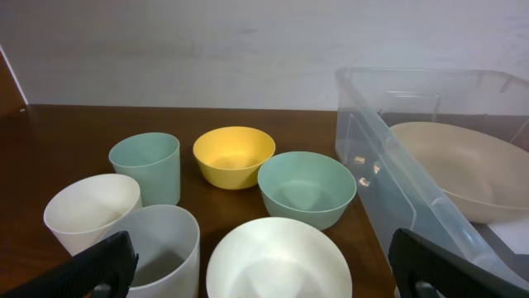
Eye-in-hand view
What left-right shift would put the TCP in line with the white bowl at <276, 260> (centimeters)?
1.2 centimeters right
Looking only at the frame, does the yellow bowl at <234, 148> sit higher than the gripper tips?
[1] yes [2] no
[1] yes
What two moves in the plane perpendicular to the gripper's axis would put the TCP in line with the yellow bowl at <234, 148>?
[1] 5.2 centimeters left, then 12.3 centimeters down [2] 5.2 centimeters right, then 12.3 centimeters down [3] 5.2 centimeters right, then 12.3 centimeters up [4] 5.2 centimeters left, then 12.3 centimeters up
[1] 5.2 centimeters left, then 12.3 centimeters down
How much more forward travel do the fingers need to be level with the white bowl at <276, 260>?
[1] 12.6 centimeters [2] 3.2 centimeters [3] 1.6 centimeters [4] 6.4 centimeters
[1] 12.6 centimeters
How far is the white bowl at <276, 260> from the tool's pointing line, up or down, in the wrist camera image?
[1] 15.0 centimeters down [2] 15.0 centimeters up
[1] 15.0 centimeters down
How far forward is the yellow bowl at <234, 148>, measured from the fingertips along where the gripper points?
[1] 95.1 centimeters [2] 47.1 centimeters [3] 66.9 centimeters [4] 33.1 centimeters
[4] 33.1 centimeters
